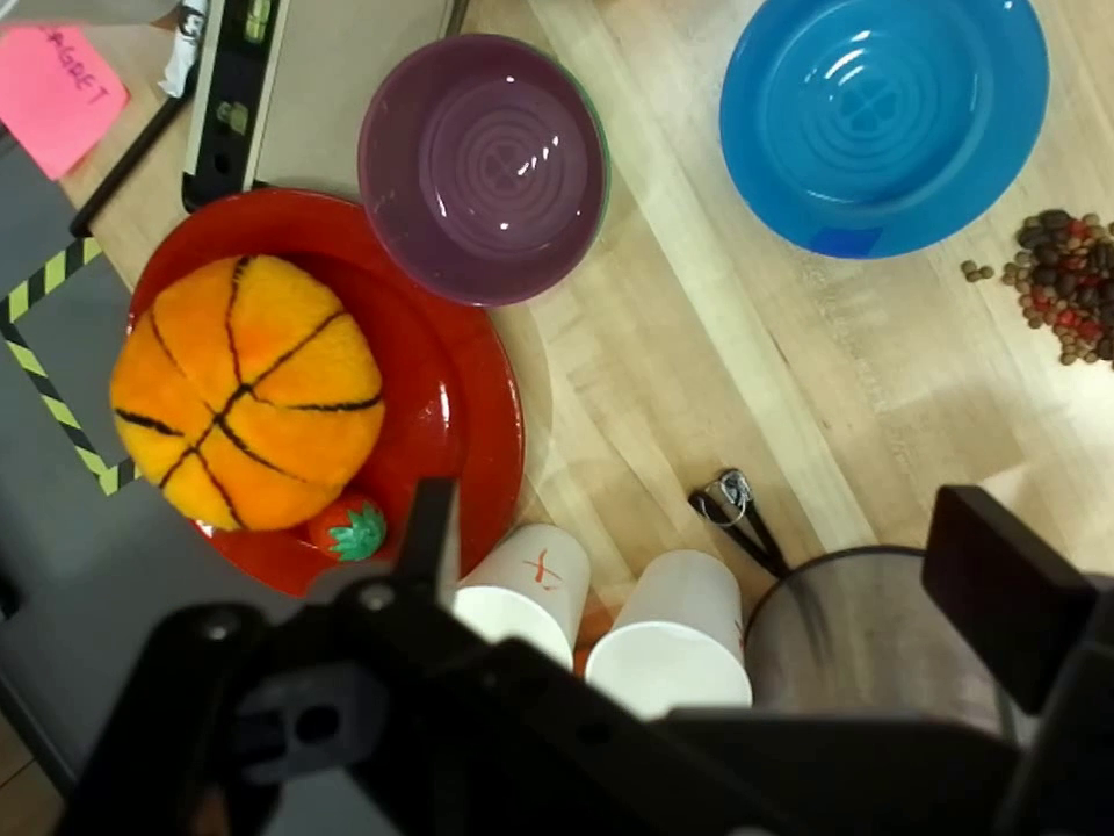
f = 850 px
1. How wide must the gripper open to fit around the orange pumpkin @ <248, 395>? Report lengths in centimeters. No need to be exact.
Close to 14 centimeters.
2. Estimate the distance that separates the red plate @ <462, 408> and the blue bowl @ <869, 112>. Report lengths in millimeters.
Estimated: 256 millimeters.
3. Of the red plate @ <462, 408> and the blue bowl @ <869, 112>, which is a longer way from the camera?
The red plate is further.
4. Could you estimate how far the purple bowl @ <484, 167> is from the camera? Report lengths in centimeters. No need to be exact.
Roughly 43 centimeters from the viewpoint.
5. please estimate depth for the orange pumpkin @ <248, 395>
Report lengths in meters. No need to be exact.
0.42 meters from the camera.
